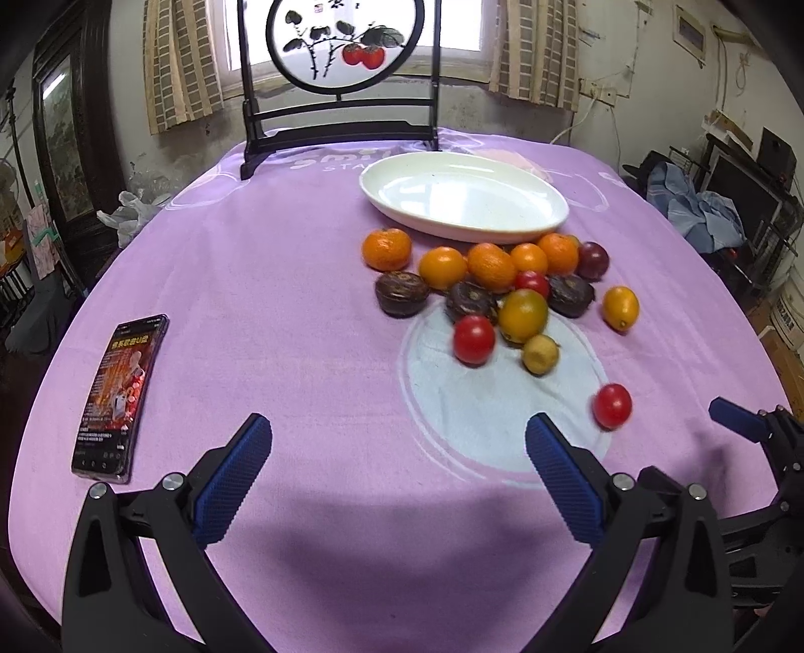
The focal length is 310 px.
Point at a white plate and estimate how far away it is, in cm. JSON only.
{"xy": [467, 198], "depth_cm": 36.2}
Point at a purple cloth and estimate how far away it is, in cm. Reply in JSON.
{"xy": [356, 545], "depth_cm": 13.0}
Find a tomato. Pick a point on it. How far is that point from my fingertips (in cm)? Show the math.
Where the fingertips would meet: at (396, 411), depth ~ 13.1 cm
Tomato: at (473, 338), depth ~ 19.2 cm
Forward = object depth - fingertip depth = 19.2 - 13.1 = 6.1 cm
Right of the fingertips ~ 4.9 cm
Down from the fingertips ~ -3.0 cm
Straight-line distance = sqrt(forward**2 + right**2 + down**2) = sqrt(6.1**2 + 4.9**2 + (-3.0)**2) = 8.4 cm
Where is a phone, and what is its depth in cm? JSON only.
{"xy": [132, 352], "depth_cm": 19.4}
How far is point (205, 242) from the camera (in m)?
0.31
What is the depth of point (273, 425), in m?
0.17
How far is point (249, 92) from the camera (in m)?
0.40
